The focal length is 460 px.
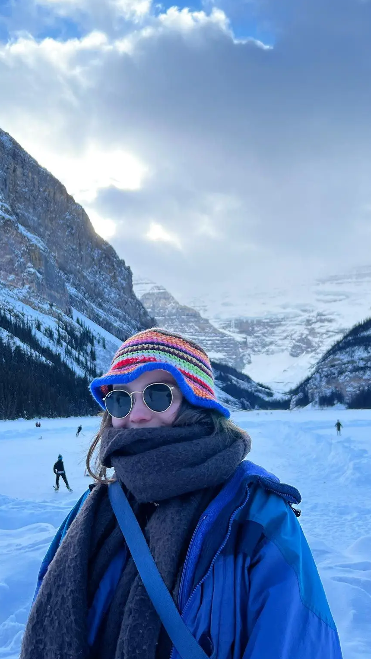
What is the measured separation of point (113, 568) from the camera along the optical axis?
1.80 metres

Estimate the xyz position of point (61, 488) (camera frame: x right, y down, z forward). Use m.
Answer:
(-3.34, 4.32, 12.48)

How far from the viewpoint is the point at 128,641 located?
154 cm

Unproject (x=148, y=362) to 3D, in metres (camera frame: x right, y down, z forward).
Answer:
(-0.17, 0.15, 2.05)

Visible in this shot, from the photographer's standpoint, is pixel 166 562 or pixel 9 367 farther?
pixel 9 367

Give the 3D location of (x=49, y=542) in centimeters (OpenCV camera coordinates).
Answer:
(-199, 313, 680)

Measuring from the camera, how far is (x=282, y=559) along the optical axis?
5.04 ft

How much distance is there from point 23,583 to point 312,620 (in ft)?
16.3

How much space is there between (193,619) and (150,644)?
161mm

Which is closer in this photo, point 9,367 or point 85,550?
point 85,550

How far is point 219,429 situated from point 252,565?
565 millimetres

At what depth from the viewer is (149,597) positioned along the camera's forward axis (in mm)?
1595

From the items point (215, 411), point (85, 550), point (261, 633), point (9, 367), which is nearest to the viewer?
point (261, 633)

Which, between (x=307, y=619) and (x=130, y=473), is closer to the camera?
(x=307, y=619)

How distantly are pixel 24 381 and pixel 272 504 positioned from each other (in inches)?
2876

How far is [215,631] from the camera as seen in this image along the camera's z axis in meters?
1.51

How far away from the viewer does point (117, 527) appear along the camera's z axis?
188 centimetres

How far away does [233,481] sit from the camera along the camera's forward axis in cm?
178

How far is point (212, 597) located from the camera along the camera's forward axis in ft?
5.09

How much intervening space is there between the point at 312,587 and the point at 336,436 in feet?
83.9

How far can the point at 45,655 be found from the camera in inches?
68.0

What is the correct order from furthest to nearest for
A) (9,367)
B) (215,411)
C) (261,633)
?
(9,367)
(215,411)
(261,633)

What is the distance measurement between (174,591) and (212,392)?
0.83 metres
